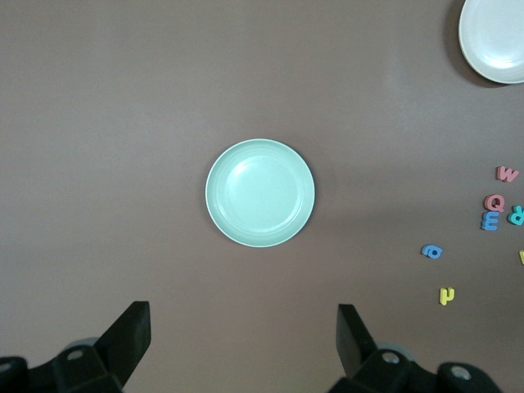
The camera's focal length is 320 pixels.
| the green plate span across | 0.198 meters |
